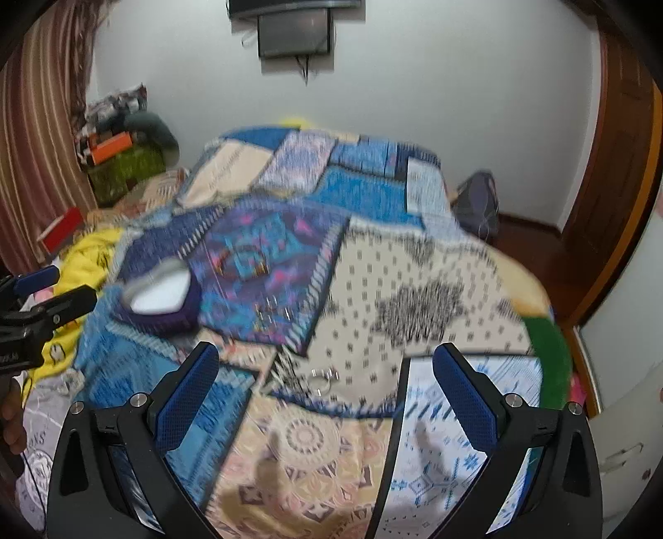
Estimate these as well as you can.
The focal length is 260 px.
Input: Give me the depth of the surface at column 408, row 412. In centimetres, please. Tell me briefly.
Output: About 16.9 centimeters.
Input: How far away does the surface at column 346, row 262 sit from the point where this was shot? In centimetres, please. Tell me briefly.
Output: Somewhere near 32.2 centimeters.
Input: Find the distance between the surface at column 360, row 198 and the surface at column 138, row 95. In centimetres, please. Tell me briefly.
Output: Straight line: 175.1 centimeters.
Input: The surface at column 325, row 102 or the surface at column 356, row 484, which one's closer? Reply in plain English.
Output: The surface at column 356, row 484, by the look of it.
